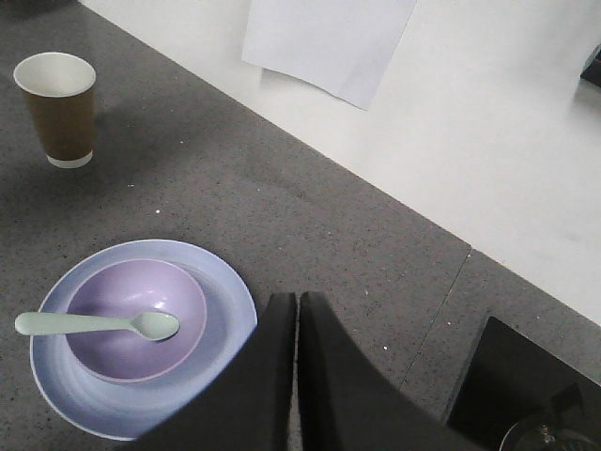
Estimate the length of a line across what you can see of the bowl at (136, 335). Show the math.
Real size ≈ 12.2 cm
Edge pixels: (136, 258), (136, 381)
Size in the image = 381 - 258 = 123 px
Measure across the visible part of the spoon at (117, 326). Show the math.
Real size ≈ 15.6 cm
Edge pixels: (15, 326), (178, 326)
Size in the image = 178 - 15 = 163 px
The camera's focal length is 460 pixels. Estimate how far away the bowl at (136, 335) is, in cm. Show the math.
Depth = focal length * real size / size in the image = 460 * 12.2 / 123 = 45.6 cm
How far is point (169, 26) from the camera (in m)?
0.790
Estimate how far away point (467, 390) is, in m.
0.531
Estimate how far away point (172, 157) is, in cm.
67.3
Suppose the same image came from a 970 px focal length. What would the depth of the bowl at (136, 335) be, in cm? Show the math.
Depth = focal length * real size / size in the image = 970 * 12.2 / 123 = 96.2 cm
